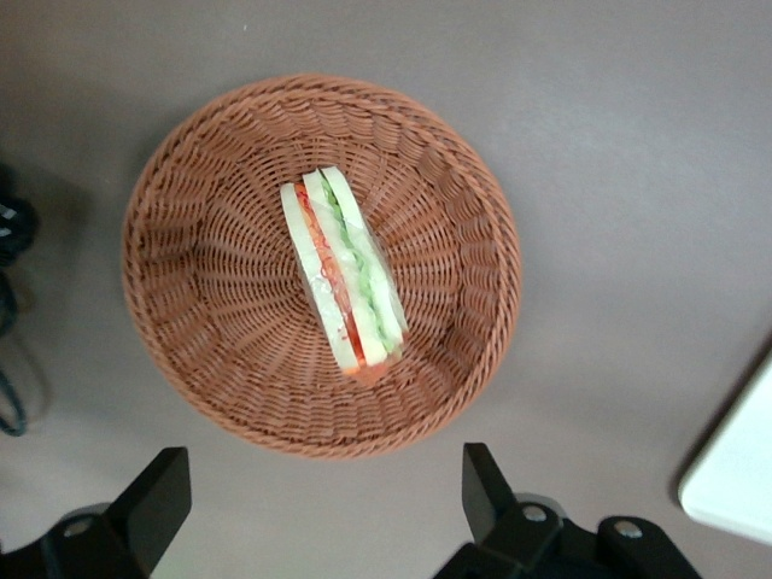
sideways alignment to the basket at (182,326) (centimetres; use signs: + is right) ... -15.5
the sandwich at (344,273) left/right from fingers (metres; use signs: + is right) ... -0.016
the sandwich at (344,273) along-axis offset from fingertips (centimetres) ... 14.3
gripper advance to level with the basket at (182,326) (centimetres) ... 22.0
